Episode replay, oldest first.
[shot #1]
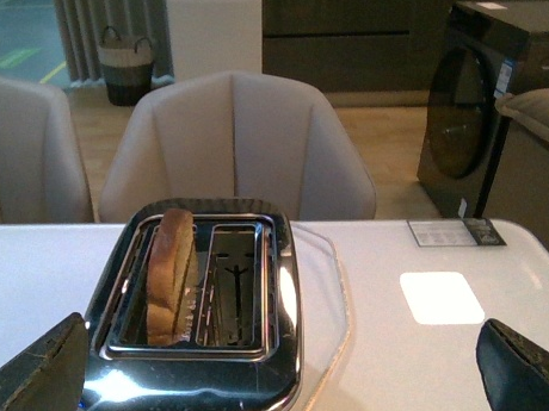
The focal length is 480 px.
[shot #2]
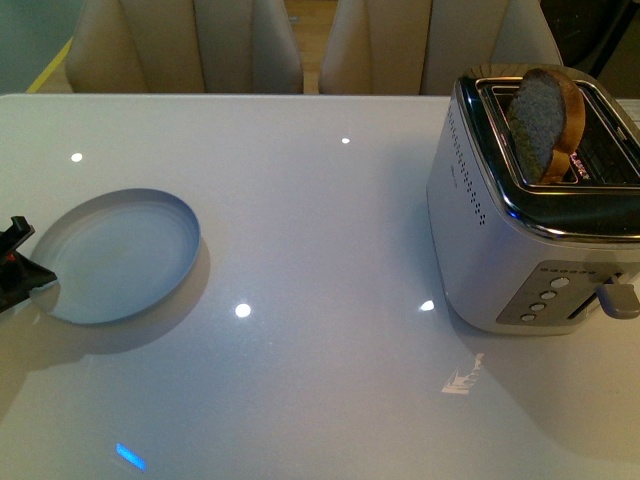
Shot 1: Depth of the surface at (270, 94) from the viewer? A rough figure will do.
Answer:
~92 cm
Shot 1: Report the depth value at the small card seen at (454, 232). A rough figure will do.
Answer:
~77 cm
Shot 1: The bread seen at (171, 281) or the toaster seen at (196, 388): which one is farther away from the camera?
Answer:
the bread
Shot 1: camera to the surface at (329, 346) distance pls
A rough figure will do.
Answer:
~56 cm
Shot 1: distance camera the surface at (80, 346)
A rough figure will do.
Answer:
~9 cm
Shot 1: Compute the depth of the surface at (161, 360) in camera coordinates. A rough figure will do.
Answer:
~30 cm
